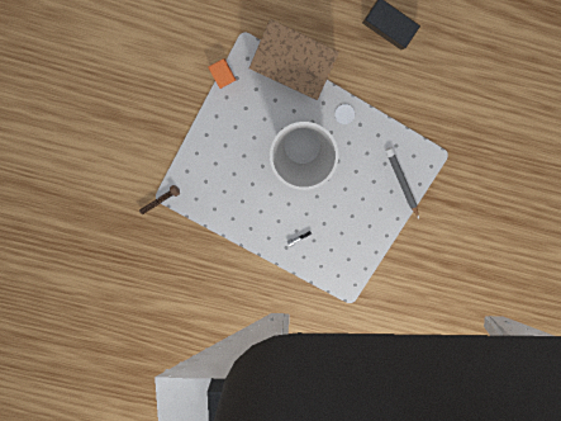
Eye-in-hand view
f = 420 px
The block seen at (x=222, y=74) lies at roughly 480 mm from the camera.
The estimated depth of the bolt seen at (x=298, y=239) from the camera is 540 mm.
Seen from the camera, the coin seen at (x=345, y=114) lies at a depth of 500 mm.
